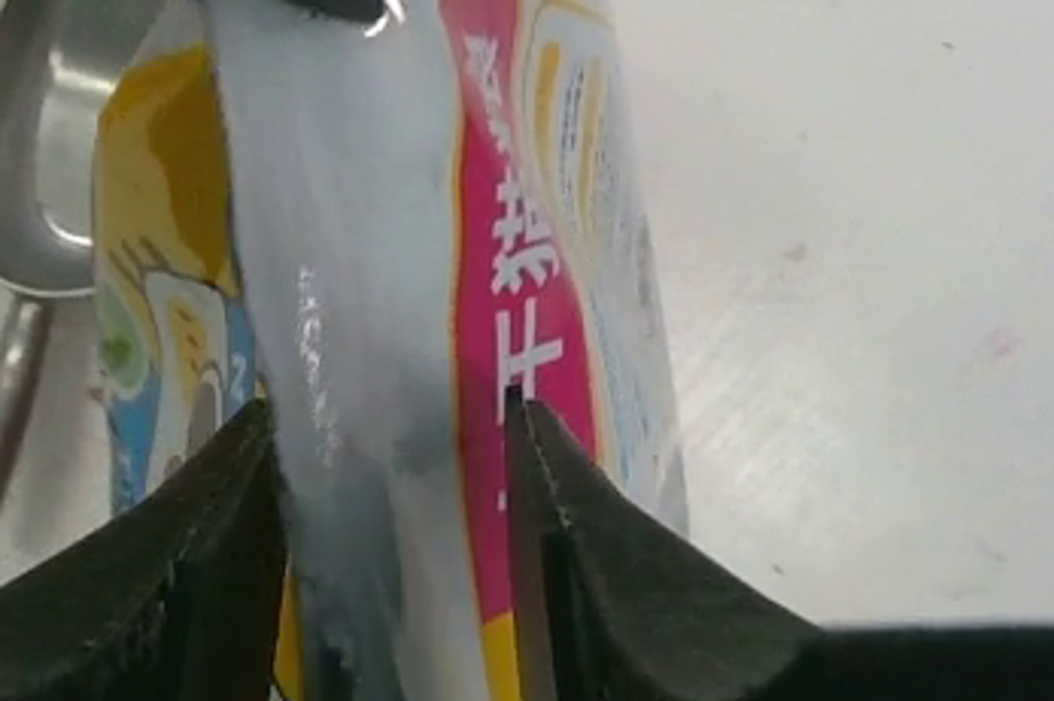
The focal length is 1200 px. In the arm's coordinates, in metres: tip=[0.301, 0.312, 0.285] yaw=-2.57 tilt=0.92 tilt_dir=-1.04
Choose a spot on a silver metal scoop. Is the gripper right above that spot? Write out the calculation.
Silver metal scoop: at (16, 147)
Where the gripper would land: (397, 424)
Gap right in the picture ≈ -0.125 m
Gap up in the picture ≈ 0.076 m
Picture right, in the arm's axes = (cos(yaw), sin(yaw)) = (cos(-2.57), sin(-2.57)) = (-0.841, -0.541)
Picture up, in the arm's axes = (-sin(yaw), cos(yaw)) = (0.541, -0.841)
Move = gap right × picture right + gap up × picture up = -0.125 × (-0.841, -0.541) + 0.076 × (0.541, -0.841) = (0.146, 0.004) m
Goal = tip + move = (0.301, 0.312) + (0.146, 0.004) = (0.447, 0.316) m
Distance to move = √(0.146² + 0.004²) = 0.146 m
Lined up (within 0.02 m)? 0.146 ≥ 0.02, so no
